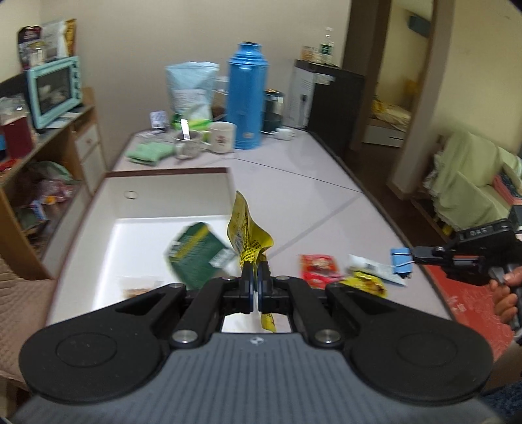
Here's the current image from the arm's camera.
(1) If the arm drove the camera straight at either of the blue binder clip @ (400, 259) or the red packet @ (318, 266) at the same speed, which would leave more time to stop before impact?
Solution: the red packet
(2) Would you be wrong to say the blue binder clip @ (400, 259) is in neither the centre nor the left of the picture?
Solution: no
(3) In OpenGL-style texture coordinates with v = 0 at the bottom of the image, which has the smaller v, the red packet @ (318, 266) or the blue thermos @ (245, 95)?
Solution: the red packet
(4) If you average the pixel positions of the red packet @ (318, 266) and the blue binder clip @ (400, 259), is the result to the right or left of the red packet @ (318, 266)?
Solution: right
